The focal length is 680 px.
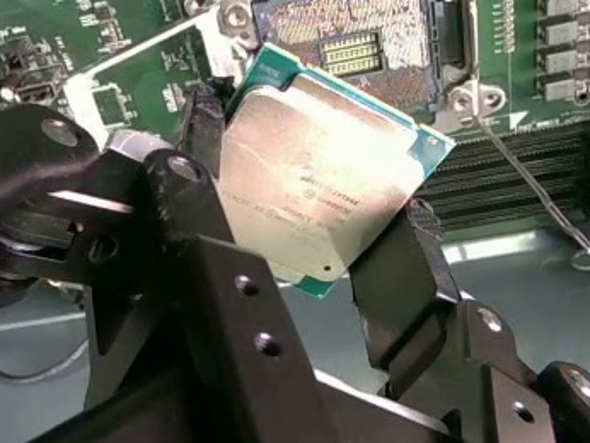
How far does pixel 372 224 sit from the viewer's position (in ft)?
0.492

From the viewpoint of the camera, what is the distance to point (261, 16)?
0.222 meters

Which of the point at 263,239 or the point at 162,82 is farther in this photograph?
the point at 162,82

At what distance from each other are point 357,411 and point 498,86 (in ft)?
0.606

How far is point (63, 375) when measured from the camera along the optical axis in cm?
26.8

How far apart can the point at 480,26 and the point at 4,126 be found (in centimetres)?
17.7

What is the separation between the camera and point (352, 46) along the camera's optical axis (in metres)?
0.231

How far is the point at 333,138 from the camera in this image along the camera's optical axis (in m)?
0.140

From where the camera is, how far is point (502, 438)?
88 mm

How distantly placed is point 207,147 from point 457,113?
0.465ft

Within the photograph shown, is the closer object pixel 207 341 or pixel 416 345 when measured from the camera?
pixel 207 341

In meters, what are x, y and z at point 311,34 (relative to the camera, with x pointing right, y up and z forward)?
(0.005, 0.063, 0.227)

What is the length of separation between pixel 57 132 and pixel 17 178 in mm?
14

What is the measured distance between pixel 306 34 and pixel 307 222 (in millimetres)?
100

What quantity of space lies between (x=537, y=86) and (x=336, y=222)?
5.13 inches

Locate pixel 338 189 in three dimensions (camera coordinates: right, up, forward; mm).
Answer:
(9, 7, 145)

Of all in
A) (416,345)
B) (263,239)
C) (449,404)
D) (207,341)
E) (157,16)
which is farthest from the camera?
(157,16)

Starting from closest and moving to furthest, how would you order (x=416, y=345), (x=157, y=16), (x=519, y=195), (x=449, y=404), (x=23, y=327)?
(x=449, y=404), (x=416, y=345), (x=157, y=16), (x=519, y=195), (x=23, y=327)

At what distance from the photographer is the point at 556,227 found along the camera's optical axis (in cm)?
28.0

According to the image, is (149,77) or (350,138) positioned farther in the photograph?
(149,77)

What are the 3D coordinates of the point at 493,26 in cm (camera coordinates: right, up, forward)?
(6.7, 6.6, 23.0)

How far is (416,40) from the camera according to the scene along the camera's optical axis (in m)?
0.230

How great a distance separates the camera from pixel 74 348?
271mm
